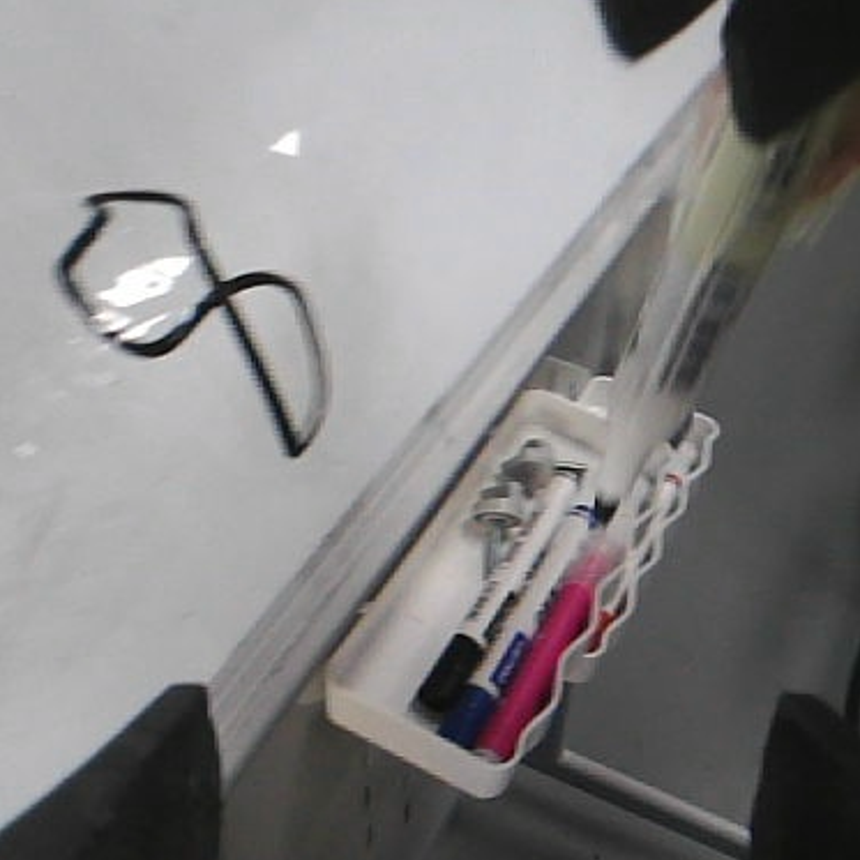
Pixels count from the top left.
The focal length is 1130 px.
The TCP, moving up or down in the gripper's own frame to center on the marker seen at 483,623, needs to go 17.2 centimetres down.
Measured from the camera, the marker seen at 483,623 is 49.0 centimetres away.
